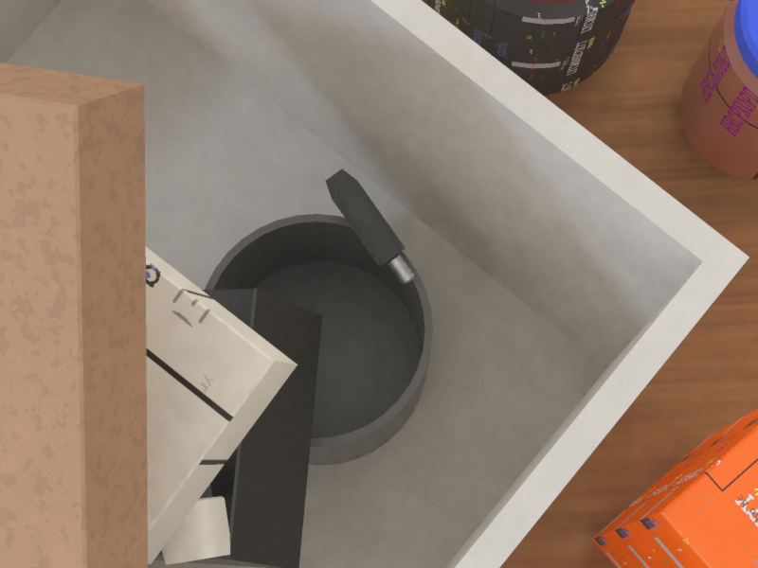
Question: How far away does the plug at (368, 223) sit from the point where this was shot in cm? No need to be exact. Just the number.
Answer: 63

Question: Find the distance between the surface at (309, 552) and the camera. (Unit: cm) No need to be exact. Just the number.
Answer: 70

Question: Work out how far the surface at (463, 204) is from the camera's viewpoint. (Unit: cm) No need to be exact. Just the number.
Answer: 65

Question: Of the surface at (292, 461) and the surface at (274, 201), which has the smaller depth?
Answer: surface at (292, 461)

Question: Judge whether the surface at (11, 263) lies more than 80 cm away from the camera.
Answer: Nope.

Question: How far away from the viewer does the surface at (127, 371) sit in cm? No need to be exact. Just the number.
Answer: 46

